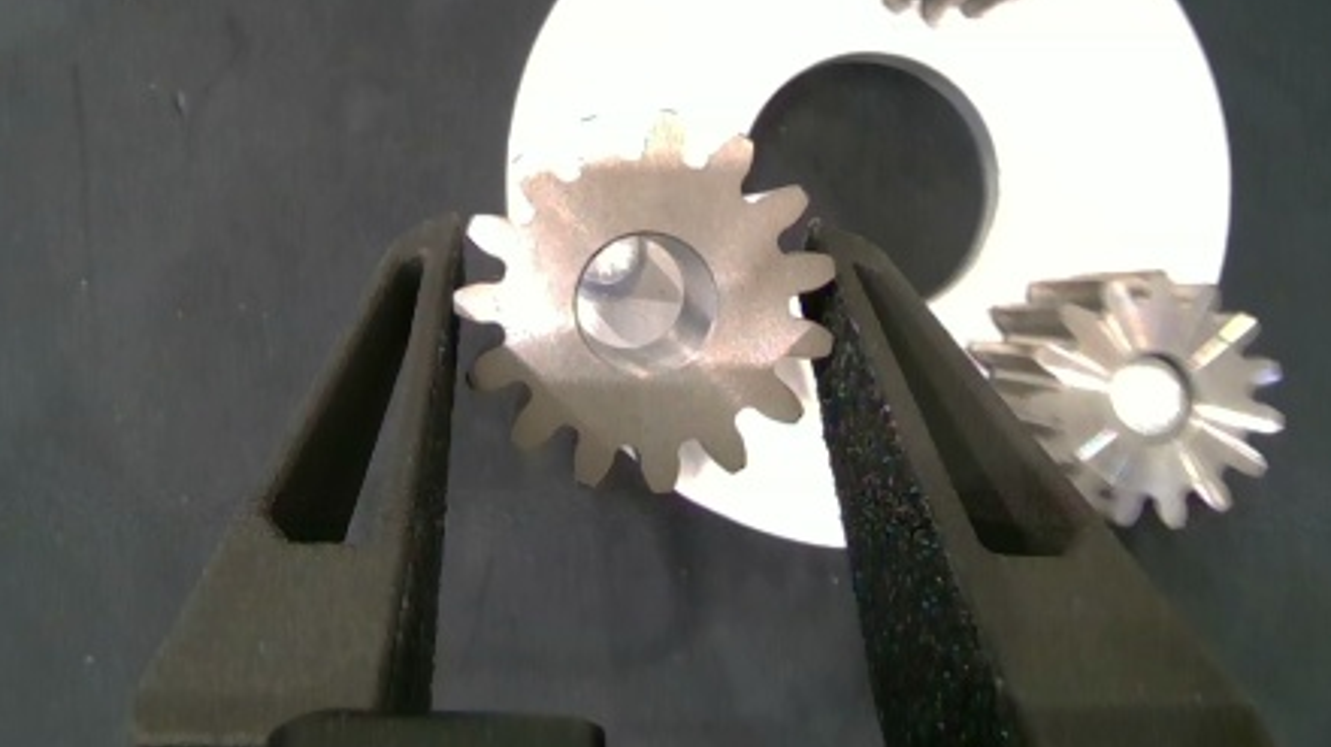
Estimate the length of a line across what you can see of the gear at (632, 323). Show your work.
Actual size ≈ 3.5 cm
Edge pixels: (489, 389), (786, 252)
Size in the image = √((786 − 489)² + (389 − 252)²) = 327 px
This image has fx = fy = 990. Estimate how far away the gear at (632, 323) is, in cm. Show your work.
Depth = focal length × actual size ÷ size in the image = 990 × 3.5 ÷ 327 = 10.6 cm
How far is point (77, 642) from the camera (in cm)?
19.4
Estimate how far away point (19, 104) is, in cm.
19.7
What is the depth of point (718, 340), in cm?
10.6
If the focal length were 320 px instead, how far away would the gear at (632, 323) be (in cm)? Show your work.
Depth = focal length × actual size ÷ size in the image = 320 × 3.5 ÷ 327 = 3.4 cm
